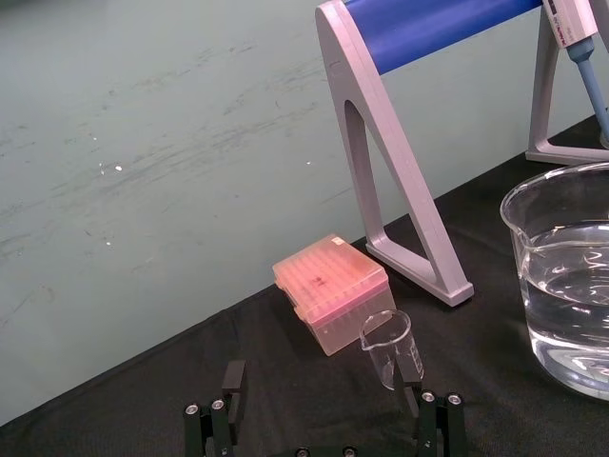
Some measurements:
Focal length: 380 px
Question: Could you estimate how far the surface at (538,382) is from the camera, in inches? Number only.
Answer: 8.9

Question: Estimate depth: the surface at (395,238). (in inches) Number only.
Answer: 16.8

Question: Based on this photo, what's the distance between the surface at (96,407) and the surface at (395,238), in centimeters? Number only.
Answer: 34.8

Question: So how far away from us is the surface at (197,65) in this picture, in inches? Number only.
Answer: 22.3

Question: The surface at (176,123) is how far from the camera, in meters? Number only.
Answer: 0.584

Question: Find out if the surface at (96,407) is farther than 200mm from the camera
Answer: Yes

